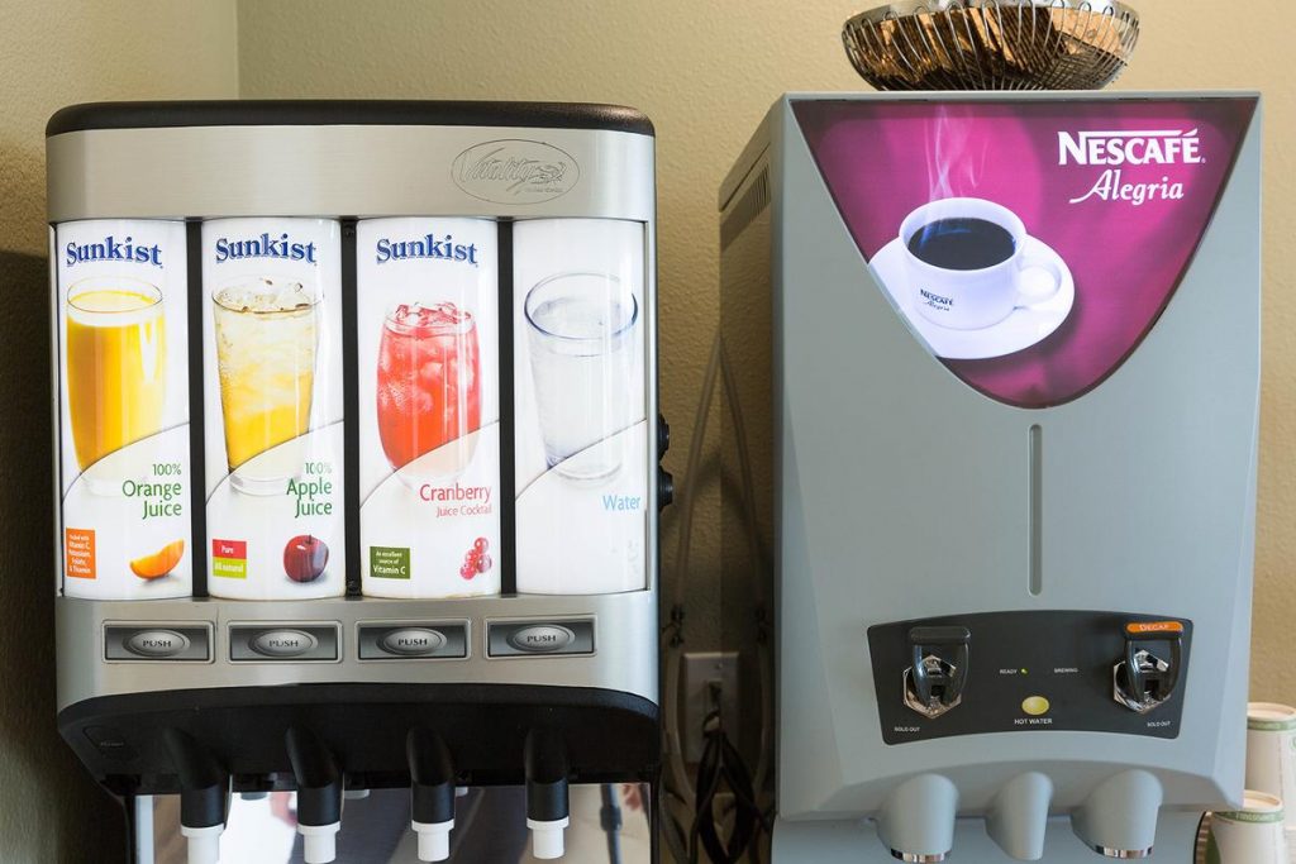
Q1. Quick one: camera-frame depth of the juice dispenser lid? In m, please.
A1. Around 1.32 m.

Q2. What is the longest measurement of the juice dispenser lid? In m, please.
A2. Around 0.45 m.

